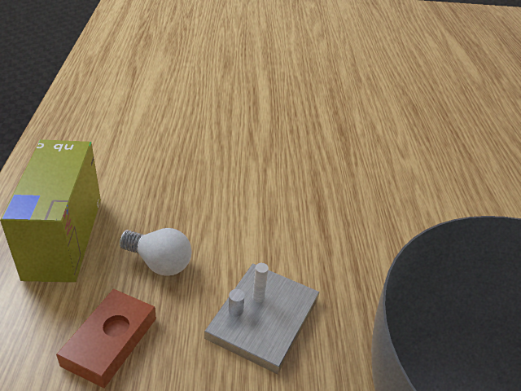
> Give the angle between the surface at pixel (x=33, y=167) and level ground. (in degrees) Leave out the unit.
0
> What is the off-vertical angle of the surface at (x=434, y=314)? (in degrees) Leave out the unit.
26
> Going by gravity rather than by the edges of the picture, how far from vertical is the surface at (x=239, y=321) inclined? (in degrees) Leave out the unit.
90
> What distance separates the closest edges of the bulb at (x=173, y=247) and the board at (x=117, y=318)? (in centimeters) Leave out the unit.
3.0
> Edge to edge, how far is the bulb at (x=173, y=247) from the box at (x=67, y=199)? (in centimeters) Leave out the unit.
3.2
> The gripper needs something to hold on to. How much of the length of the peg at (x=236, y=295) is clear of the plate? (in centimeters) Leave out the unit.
1.8
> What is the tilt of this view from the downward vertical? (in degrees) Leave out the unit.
50
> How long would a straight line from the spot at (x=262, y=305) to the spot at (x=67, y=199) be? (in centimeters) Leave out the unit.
16.8
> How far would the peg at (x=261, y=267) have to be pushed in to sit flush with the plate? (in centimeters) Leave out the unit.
3.5
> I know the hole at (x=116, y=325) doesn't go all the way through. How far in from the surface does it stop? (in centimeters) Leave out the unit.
0.6
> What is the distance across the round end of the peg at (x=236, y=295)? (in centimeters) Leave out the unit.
1.2
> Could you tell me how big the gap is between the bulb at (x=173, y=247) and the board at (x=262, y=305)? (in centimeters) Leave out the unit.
4.4
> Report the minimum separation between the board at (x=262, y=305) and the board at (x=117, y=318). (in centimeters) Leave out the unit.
4.1
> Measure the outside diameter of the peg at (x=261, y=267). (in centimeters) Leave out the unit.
1.0
